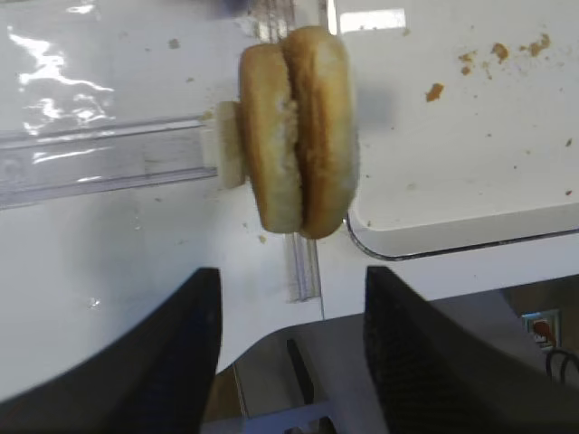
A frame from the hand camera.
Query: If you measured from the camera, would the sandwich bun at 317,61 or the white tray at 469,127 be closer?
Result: sandwich bun
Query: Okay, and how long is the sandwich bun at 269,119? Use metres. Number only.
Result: 0.076
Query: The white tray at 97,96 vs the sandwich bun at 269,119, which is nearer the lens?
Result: sandwich bun
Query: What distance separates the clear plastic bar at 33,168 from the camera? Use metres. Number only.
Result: 0.238
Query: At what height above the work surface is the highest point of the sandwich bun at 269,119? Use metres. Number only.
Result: 0.087
